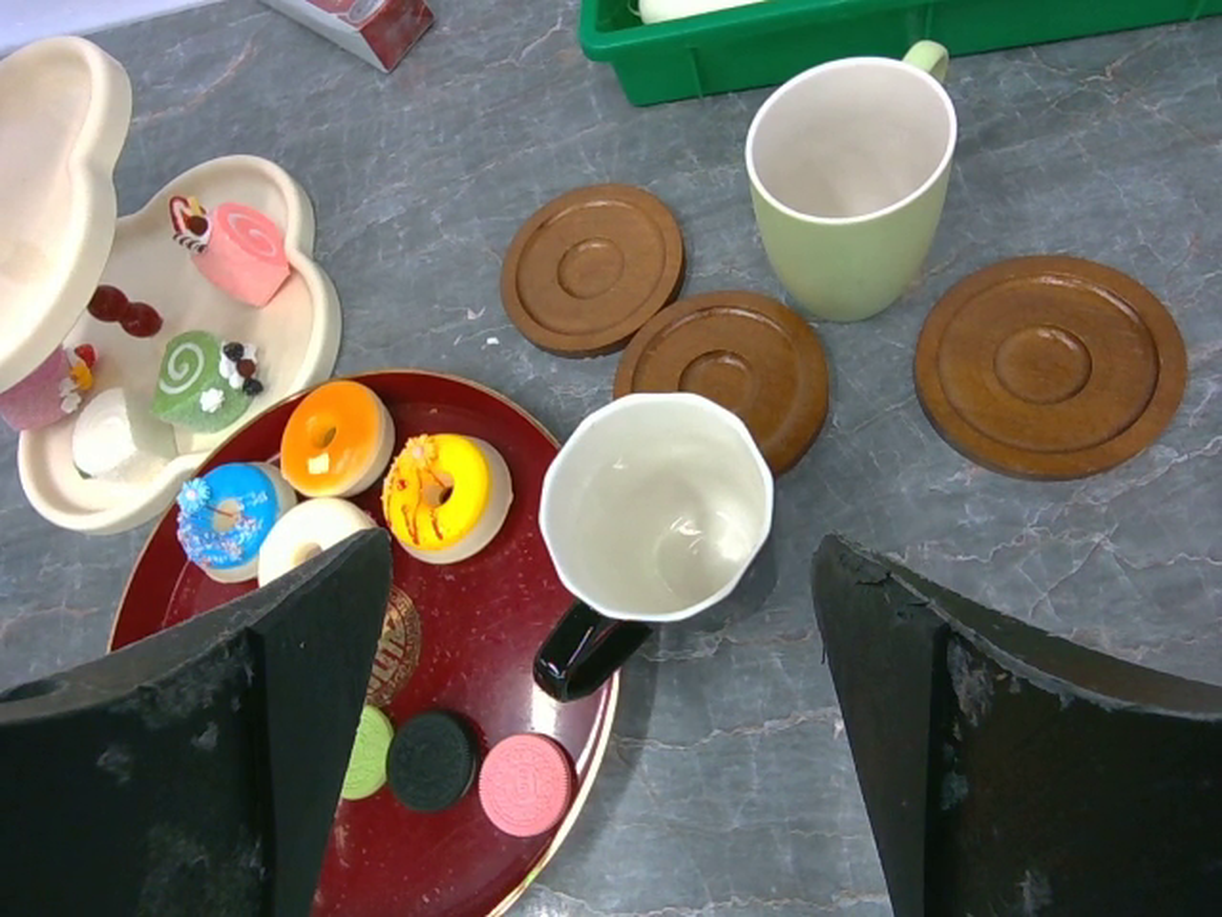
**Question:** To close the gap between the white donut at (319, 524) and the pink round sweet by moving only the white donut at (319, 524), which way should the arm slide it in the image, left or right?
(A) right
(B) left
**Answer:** A

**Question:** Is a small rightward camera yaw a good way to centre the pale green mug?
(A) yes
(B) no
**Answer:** A

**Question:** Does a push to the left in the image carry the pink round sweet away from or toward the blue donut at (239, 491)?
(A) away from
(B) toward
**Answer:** B

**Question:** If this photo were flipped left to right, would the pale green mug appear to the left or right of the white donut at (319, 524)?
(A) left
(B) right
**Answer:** A

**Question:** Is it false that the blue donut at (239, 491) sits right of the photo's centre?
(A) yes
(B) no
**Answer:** A

